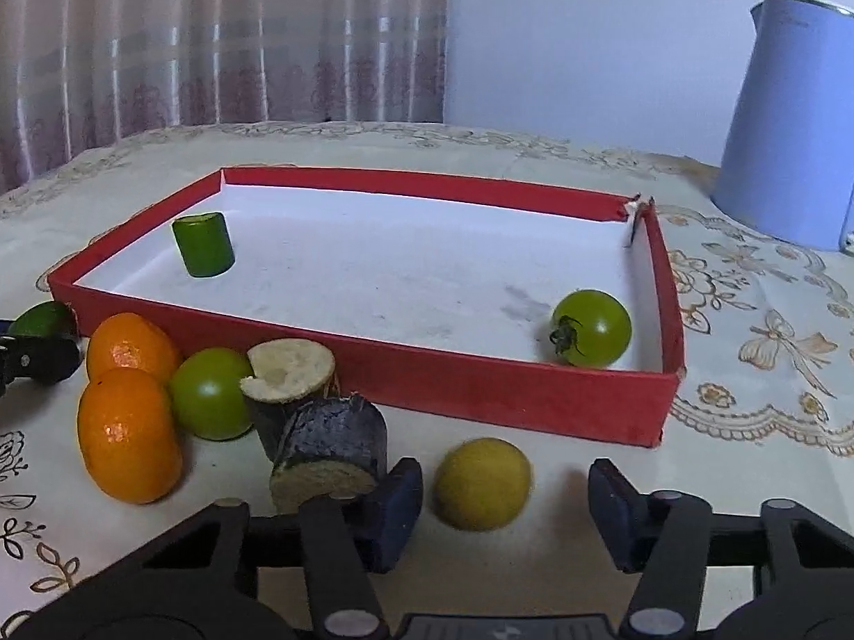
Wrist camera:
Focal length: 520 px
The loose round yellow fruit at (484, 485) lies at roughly 14.6 cm from the camera.
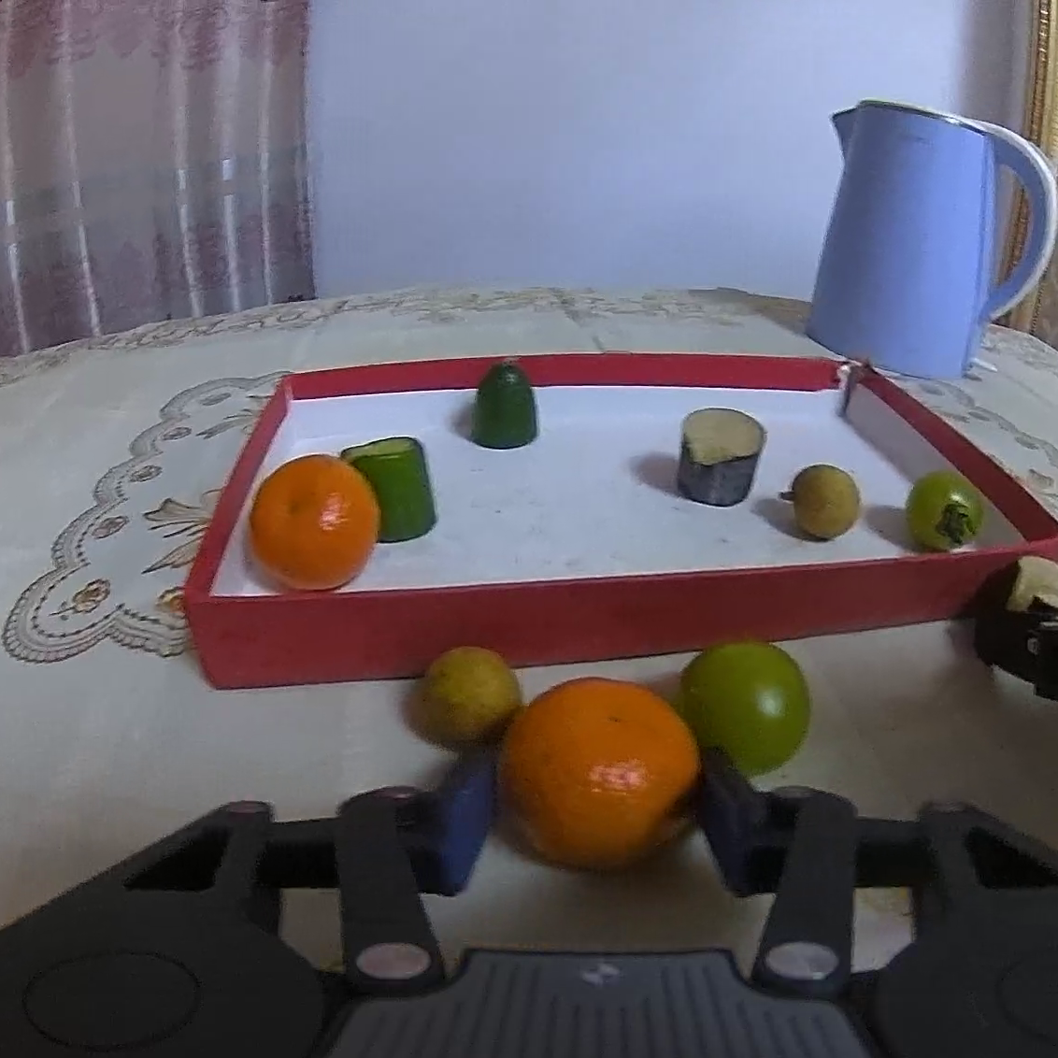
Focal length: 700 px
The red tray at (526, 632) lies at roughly 19.1 cm from the camera.
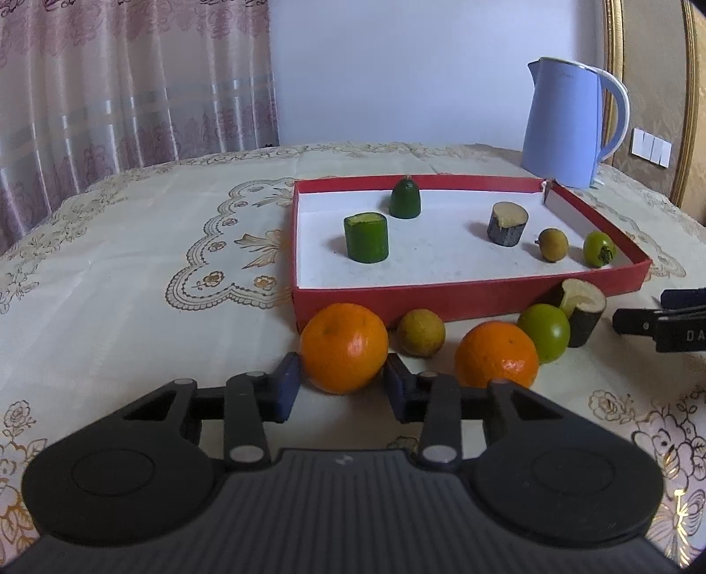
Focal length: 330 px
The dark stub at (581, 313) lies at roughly 16.0 cm from the camera.
